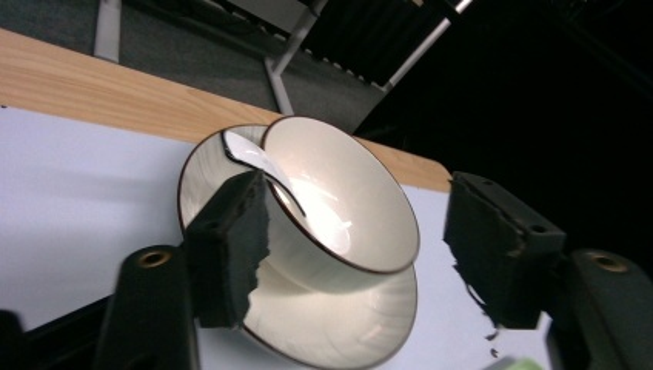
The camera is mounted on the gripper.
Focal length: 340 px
Seen from the camera, the spot at pixel x=111, y=273 lies at a depth of 16 cm.
Seen from the camera, the spot at pixel x=416, y=285 lies at a depth of 25 cm.
Seen from the camera, the spot at pixel x=559, y=25 lies at a depth of 112 cm.
Seen from the camera, the spot at pixel x=435, y=154 lies at a depth of 143 cm.
